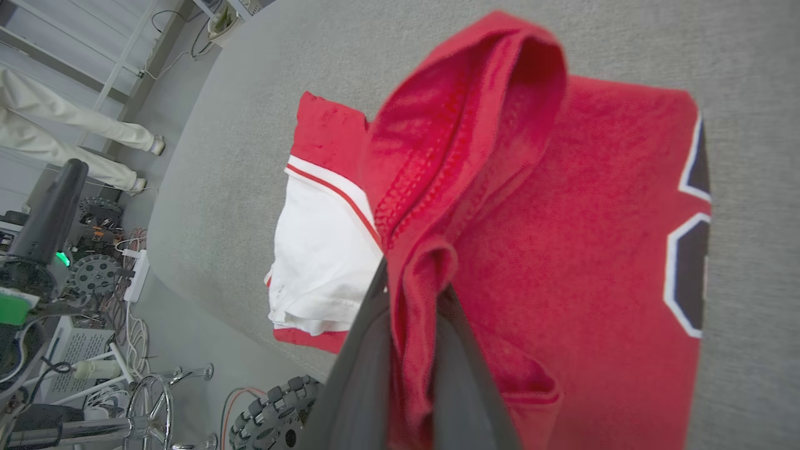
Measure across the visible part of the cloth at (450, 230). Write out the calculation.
Actual size ≈ 25.4 cm
Edge pixels: (276, 230), (710, 230)
Apparent size = 710 - 276 = 434 px
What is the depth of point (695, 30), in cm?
14.7
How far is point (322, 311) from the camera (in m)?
0.198
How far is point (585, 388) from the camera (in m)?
0.132
